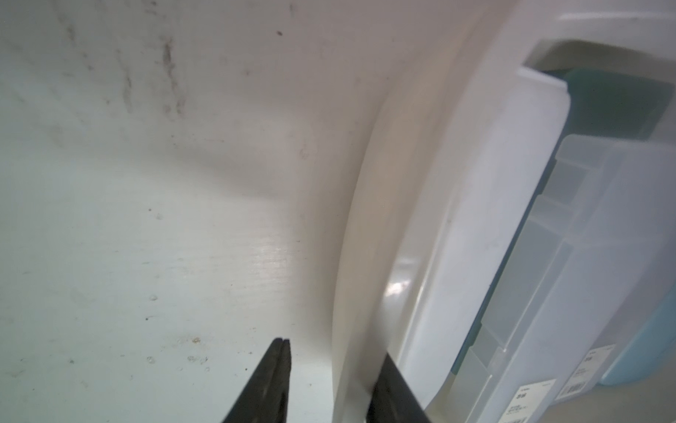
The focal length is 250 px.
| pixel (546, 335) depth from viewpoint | 13.3 centimeters |
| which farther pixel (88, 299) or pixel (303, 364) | pixel (303, 364) |
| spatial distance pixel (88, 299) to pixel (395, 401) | 14.8 centimeters |
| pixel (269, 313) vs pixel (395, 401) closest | pixel (395, 401) |
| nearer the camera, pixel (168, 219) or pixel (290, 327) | pixel (168, 219) |
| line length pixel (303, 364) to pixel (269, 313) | 5.7 centimeters |
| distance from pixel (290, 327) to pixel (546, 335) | 14.2 centimeters |
